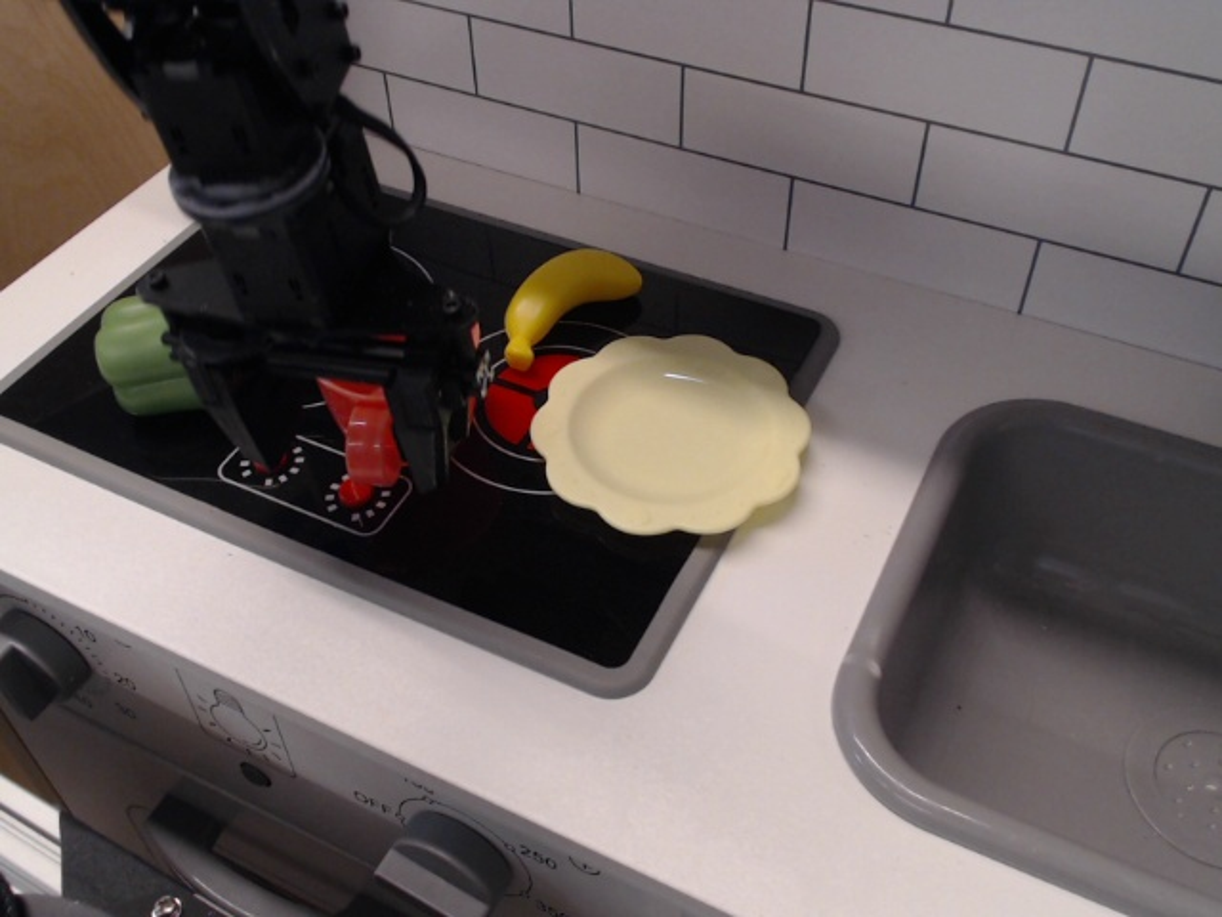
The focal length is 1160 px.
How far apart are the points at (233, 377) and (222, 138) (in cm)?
9.0
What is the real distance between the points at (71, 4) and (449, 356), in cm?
12.5
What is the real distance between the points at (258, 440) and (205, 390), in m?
0.03
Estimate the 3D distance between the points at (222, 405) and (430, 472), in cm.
6.5
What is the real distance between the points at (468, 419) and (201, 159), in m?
0.12
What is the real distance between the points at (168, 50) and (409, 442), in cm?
12.3
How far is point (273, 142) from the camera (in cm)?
27.1
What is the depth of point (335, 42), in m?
0.28
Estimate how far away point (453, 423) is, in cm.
36.1
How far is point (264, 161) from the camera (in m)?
0.27
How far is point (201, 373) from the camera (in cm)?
33.6
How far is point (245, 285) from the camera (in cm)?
30.6
